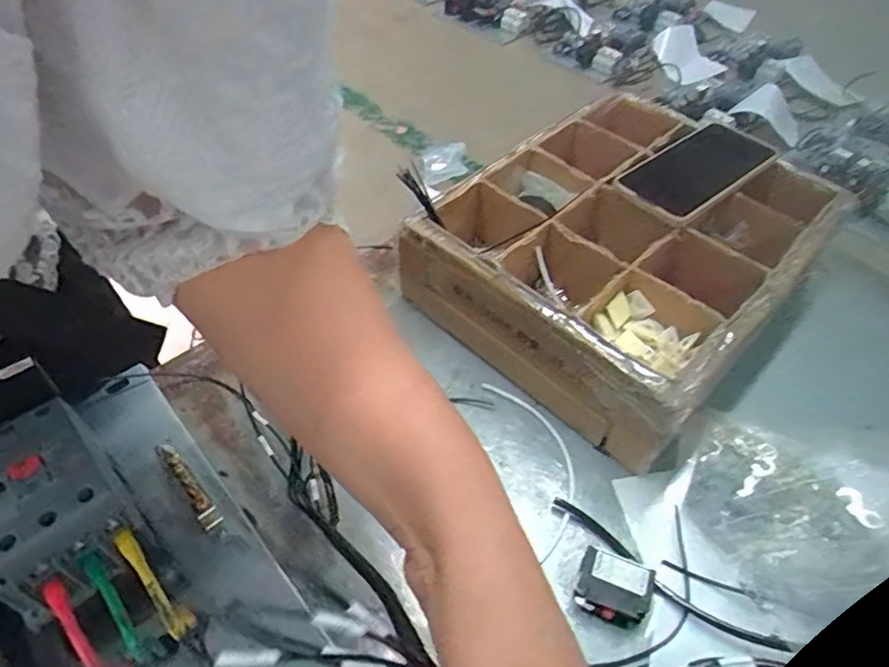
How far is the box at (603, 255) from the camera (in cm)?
57.0
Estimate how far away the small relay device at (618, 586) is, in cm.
40.1
